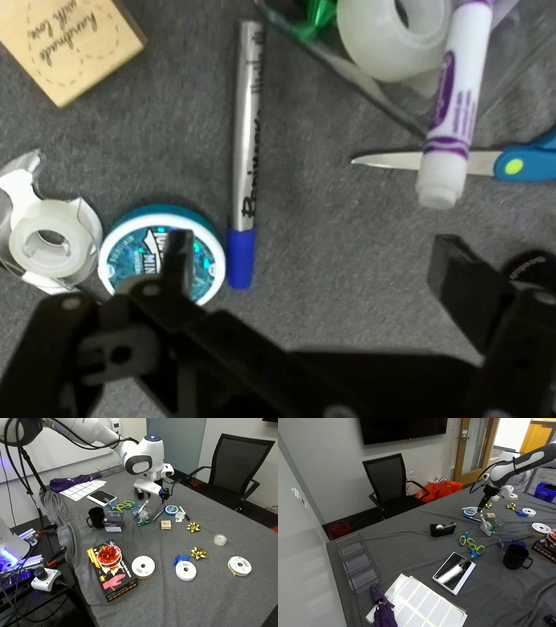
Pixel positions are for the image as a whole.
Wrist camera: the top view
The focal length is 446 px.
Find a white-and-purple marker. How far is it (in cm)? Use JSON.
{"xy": [461, 89], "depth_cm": 15.5}
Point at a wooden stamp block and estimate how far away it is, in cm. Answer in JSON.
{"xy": [57, 37], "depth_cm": 20.0}
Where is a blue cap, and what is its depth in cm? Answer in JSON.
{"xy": [240, 259], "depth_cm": 28.6}
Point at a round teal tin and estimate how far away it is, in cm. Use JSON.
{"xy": [125, 254], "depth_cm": 27.1}
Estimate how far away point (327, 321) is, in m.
0.33
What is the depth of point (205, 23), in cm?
22.3
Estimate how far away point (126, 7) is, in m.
0.22
